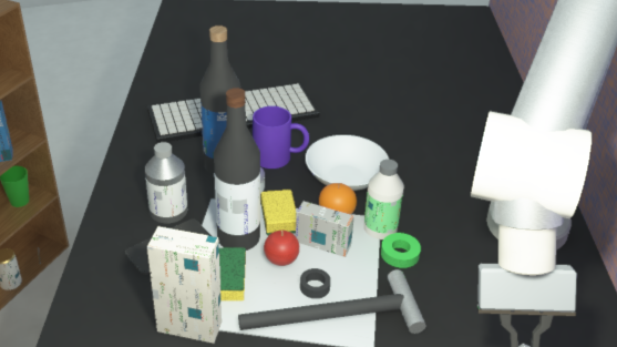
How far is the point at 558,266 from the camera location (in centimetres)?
94.5

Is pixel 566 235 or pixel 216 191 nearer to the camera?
pixel 216 191

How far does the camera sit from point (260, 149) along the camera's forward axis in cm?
146.3

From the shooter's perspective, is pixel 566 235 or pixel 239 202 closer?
pixel 239 202

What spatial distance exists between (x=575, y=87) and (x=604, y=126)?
48.3cm

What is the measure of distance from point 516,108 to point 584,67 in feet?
0.291

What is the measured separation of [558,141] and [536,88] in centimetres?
7.3

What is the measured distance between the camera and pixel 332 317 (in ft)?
3.864

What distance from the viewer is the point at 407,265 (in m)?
1.286

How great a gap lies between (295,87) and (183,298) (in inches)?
28.86

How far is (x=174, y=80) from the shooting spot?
5.684 ft

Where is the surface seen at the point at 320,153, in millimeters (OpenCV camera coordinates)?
(24, -40, 1490)

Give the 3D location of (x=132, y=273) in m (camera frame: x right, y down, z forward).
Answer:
(-0.297, 0.168, 1.247)

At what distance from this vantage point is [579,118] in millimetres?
895

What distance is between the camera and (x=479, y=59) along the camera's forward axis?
1.863 m

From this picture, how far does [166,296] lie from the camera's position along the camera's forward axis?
109.5cm

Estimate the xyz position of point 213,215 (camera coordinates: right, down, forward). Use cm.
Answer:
(-17.5, 7.7, 136.5)

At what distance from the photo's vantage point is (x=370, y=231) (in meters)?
1.335

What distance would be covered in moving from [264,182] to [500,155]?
0.625 metres

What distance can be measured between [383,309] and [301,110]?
1.880 feet
